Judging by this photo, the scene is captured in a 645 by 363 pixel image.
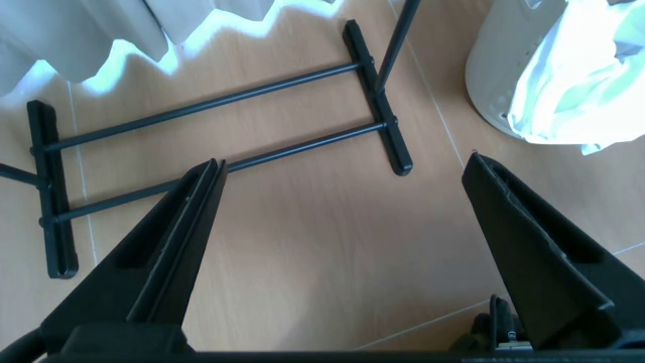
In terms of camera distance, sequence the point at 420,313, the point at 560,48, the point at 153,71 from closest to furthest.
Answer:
the point at 560,48, the point at 420,313, the point at 153,71

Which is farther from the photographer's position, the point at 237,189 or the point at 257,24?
the point at 257,24

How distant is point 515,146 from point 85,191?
3.294 feet

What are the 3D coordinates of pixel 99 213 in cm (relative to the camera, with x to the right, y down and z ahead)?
(-49.3, 7.1, 72.7)

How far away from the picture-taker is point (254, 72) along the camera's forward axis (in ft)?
2.692

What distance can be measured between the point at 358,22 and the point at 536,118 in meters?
0.527

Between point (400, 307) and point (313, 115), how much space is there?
472 mm

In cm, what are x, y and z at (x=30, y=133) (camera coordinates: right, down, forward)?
(-67.7, -11.0, 76.1)

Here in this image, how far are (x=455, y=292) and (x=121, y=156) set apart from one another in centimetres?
80.4

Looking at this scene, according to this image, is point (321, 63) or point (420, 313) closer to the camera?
point (420, 313)

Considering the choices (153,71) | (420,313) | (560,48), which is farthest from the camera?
(153,71)

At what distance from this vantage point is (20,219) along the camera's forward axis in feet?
2.347

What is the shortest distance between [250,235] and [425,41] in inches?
25.81

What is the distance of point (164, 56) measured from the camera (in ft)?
2.682

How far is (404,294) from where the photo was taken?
69.8cm

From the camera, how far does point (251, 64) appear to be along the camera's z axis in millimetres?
826

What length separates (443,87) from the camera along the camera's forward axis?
824 mm

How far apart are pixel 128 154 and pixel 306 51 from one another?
0.495 metres

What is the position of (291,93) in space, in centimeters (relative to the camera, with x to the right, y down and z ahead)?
(-7.2, -21.5, 80.9)

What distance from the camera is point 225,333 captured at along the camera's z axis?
67.0 centimetres

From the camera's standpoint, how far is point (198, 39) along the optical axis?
0.834 metres

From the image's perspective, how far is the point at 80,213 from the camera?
70.5 centimetres

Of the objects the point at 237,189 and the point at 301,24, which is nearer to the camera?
the point at 237,189
